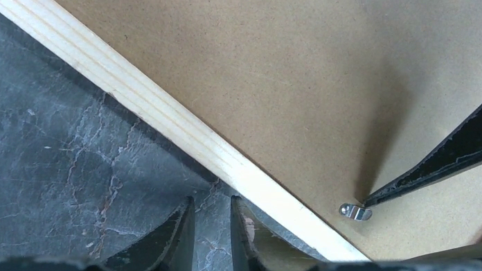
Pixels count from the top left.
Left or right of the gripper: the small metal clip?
right
